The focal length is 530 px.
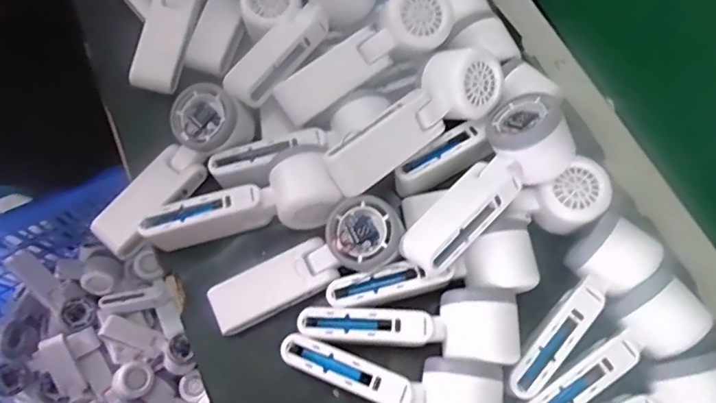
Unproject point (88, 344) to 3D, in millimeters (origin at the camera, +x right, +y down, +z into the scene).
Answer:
(-443, 235, 865)

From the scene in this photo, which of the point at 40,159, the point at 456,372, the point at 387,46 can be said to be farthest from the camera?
the point at 40,159

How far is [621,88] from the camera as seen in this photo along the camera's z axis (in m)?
0.846

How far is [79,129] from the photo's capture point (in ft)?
2.695

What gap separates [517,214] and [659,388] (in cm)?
16.2

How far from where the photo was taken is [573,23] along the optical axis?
0.813 metres

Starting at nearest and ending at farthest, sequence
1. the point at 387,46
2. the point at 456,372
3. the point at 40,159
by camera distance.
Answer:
the point at 456,372 < the point at 387,46 < the point at 40,159

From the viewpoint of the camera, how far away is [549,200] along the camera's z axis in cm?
42.3

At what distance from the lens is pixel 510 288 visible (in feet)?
1.320

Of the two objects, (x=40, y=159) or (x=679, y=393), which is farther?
(x=40, y=159)

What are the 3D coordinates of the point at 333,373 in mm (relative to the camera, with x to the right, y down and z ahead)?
(-18, 126, 386)

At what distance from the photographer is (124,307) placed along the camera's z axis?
864mm

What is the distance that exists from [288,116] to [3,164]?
0.577 m

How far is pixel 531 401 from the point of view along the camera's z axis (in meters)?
0.381

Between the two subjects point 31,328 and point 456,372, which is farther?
point 31,328

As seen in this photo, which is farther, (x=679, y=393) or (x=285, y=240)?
(x=285, y=240)

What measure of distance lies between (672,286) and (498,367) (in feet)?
0.473

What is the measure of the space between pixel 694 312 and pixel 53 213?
836 mm

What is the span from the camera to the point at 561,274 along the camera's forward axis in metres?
0.476

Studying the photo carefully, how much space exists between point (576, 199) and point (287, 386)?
0.275 m

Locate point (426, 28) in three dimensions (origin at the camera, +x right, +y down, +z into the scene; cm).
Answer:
(5.8, -14.7, 44.6)

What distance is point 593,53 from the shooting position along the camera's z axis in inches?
32.56

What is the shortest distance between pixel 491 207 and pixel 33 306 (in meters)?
0.842
